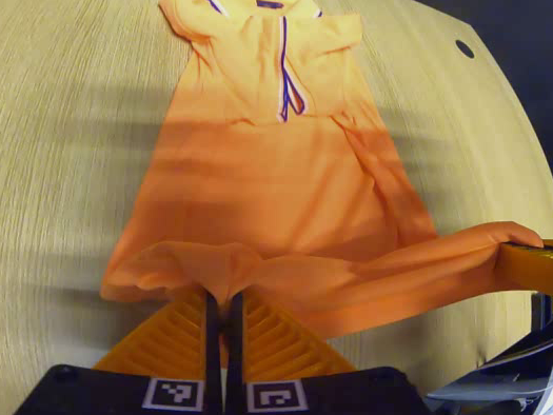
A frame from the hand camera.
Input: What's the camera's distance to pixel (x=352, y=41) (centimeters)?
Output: Somewhere near 41.4 centimeters.
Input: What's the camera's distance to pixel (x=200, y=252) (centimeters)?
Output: Somewhere near 16.3 centimeters.
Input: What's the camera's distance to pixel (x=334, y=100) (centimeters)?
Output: Somewhere near 37.7 centimeters.
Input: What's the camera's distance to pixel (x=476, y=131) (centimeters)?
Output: Somewhere near 47.2 centimeters.
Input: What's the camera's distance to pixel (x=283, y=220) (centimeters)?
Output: Somewhere near 30.3 centimeters.
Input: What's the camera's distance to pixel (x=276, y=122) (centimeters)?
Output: Somewhere near 33.9 centimeters.
